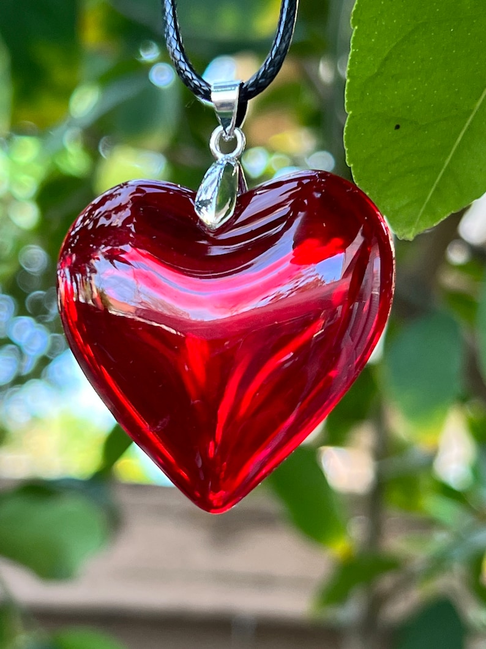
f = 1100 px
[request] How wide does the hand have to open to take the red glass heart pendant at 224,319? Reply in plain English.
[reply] The red glass heart pendant at 224,319 is roughly 3.9 centimeters across.
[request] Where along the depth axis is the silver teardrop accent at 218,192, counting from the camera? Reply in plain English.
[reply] The range from the camera to the silver teardrop accent at 218,192 is 13.1 centimeters.
